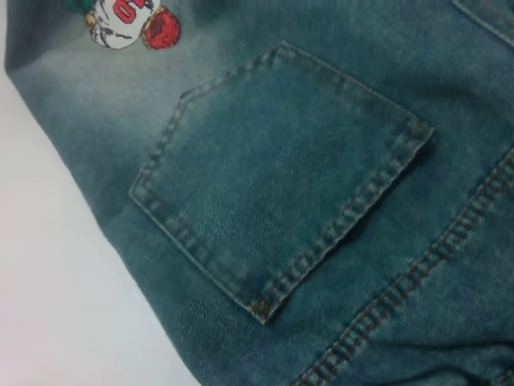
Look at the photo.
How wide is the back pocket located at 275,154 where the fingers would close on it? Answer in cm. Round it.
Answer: ~12 cm
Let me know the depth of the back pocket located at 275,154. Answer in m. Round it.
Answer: ~0.29 m
